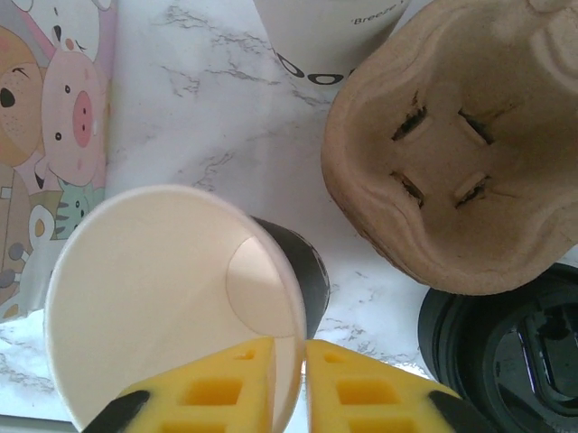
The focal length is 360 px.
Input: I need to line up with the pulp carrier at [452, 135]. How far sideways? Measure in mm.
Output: 79 millimeters to the right
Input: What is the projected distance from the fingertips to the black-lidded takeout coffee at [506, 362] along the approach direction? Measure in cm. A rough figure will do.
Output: roughly 4 centimeters
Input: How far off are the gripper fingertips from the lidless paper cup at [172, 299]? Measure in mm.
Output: roughly 79 millimeters
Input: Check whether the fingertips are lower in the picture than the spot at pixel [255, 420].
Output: no
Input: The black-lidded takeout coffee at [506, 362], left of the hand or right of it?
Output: right
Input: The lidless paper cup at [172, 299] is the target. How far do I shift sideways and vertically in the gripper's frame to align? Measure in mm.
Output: 51 millimeters to the left and 25 millimeters down
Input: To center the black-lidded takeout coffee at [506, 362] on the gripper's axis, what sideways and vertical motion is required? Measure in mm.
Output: 91 millimeters to the right and 46 millimeters down
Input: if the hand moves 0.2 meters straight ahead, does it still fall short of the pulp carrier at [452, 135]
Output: no
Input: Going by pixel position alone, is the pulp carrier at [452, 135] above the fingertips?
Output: yes
